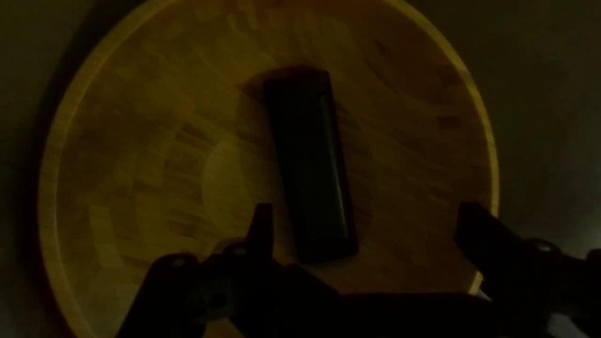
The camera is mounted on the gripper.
Operator: How far does the round wooden bowl lie from the point of view of this shot? (in cm)
Robot: Roughly 16.6 cm
Operator: What is the true length of the black remote, not its size in pixels? (in cm)
Robot: Roughly 17.2 cm
Operator: How wide is the black remote, for grasping purposes? (in cm)
Robot: Roughly 5.4 cm
Operator: Taking depth into account, what's the distance between the round wooden bowl @ column 49, row 188 and the black remote @ column 312, row 169? (in cm)
Robot: Roughly 17.9 cm
Operator: What's the depth to the black remote? (in cm)
Robot: Roughly 28.8 cm
